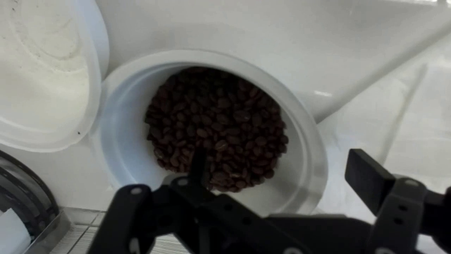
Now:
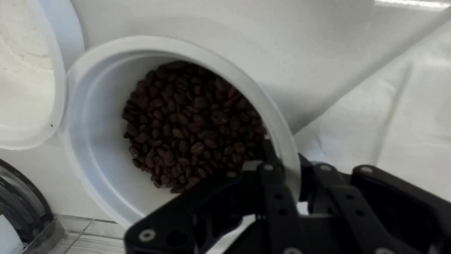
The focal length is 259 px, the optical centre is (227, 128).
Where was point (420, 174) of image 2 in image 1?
[426, 166]
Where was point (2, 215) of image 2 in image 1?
[10, 208]
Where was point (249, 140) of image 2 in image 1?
[270, 134]
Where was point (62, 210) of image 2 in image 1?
[68, 202]
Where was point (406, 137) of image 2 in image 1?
[415, 132]
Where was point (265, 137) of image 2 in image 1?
[284, 130]
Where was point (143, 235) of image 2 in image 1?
on the gripper
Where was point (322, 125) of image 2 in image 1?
[338, 120]
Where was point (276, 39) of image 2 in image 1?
[297, 38]
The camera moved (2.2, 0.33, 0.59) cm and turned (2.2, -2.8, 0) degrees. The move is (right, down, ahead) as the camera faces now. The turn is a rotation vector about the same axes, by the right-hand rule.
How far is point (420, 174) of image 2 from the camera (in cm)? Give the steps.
Match in image 1: (426, 166)
Lens distortion: small
Without the rotation = (426, 166) rotated by (-2.2, 2.8, 0) degrees = (448, 178)
Parallax in x = 448 - 420 = 28 px
Pixels from centre = 448 - 227 = 221 px
Depth = (focal length * move right - pixels from centre * move ahead) / parallax = (259 * 2.2 - 221 * 0.59) / 28 = (569.8 - 130.39) / 28 = 439.41 / 28 = 15.7 cm
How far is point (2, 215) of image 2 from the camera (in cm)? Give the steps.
Match in image 1: (10, 208)
Lens distortion: small
Without the rotation = (10, 208) rotated by (-2.2, 2.8, 0) degrees = (28, 216)
Parallax in x = 28 - 2 = 26 px
Pixels from centre = 28 - 227 = -199 px
Depth = (focal length * move right - pixels from centre * move ahead) / parallax = (259 * 2.2 - (-199) * 0.59) / 26 = (569.8 - (-117.41)) / 26 = 687.21 / 26 = 26.4 cm
